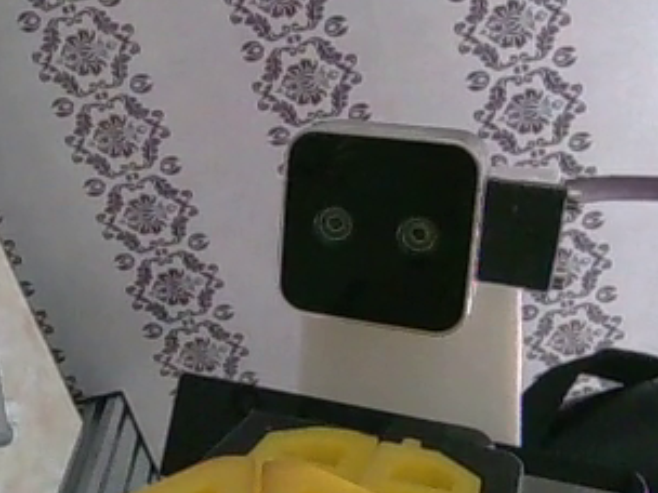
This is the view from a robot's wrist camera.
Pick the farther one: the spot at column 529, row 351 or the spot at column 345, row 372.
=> spot at column 529, row 351
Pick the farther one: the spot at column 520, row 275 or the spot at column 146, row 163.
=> spot at column 146, row 163
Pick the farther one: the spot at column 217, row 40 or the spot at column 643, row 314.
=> spot at column 643, row 314
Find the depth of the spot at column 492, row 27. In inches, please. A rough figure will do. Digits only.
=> 21
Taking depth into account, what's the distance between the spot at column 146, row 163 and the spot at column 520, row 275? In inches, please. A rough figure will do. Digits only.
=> 16
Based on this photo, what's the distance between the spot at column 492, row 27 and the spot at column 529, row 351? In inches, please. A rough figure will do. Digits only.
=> 10
